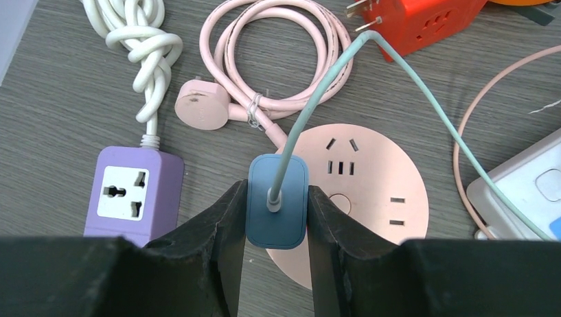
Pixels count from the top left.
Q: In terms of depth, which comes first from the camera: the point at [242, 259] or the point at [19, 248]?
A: the point at [19, 248]
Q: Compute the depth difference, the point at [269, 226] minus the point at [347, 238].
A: 47 mm
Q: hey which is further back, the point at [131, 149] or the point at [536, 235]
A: the point at [131, 149]
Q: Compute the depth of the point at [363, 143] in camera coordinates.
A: 178 mm
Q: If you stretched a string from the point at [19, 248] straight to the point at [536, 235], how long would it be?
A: 206 mm
